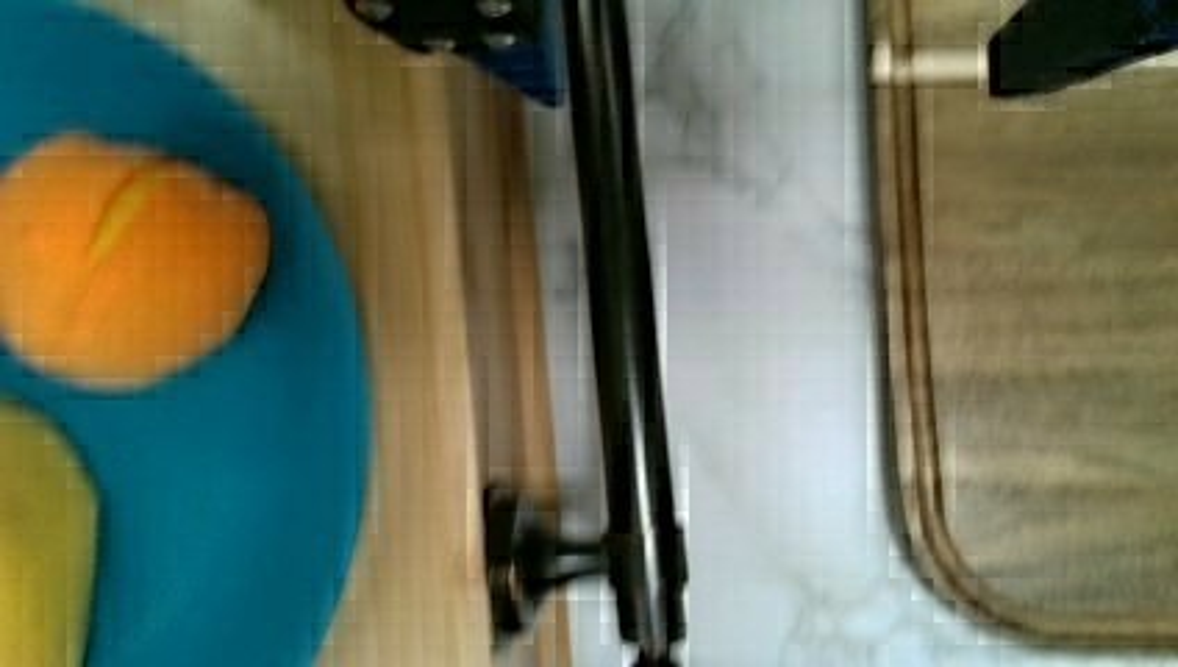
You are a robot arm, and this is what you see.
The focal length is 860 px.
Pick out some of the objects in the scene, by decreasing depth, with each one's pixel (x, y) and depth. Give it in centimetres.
1. brown wooden tray: [1029, 251]; 32.3 cm
2. black cabinet handle: [593, 207]; 26.8 cm
3. blue plate: [231, 487]; 22.8 cm
4. yellow fruit: [48, 504]; 21.8 cm
5. orange fruit: [123, 268]; 18.0 cm

